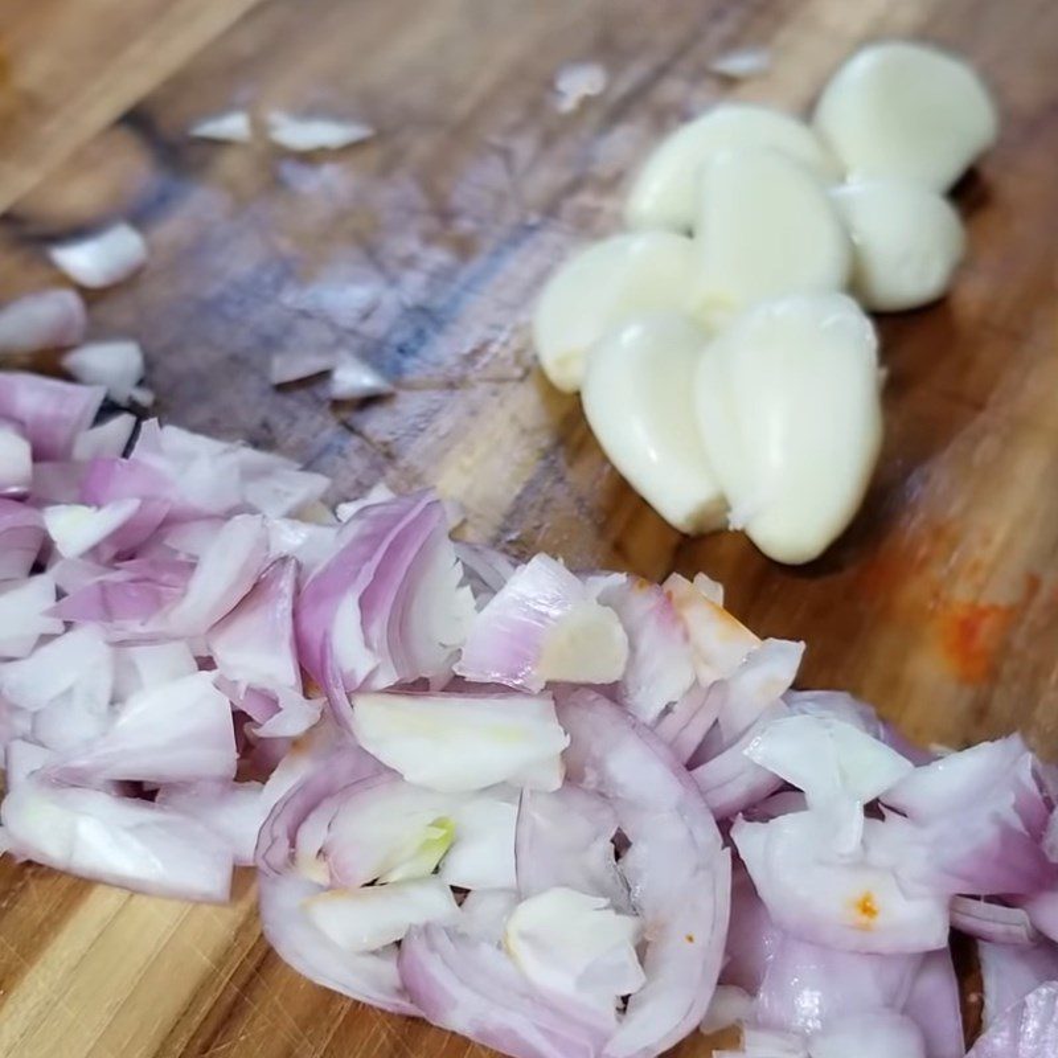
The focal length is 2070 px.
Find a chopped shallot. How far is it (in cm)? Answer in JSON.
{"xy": [315, 132], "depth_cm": 26.6}
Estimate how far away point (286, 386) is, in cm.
23.9
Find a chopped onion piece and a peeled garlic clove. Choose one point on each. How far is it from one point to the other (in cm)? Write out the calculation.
Chopped onion piece: at (463, 739), depth ≈ 19.5 cm
Peeled garlic clove: at (794, 421), depth ≈ 21.3 cm
Difference in the image plane ≈ 4.6 cm
Depth difference = 21.3 - 19.5 = 1.8 cm
Distance = sqrt(difference in the image plane^2 + depth difference^2) = sqrt(4.6^2 + 1.8^2) = 4.9 cm
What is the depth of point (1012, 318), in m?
0.241
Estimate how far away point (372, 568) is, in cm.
20.1
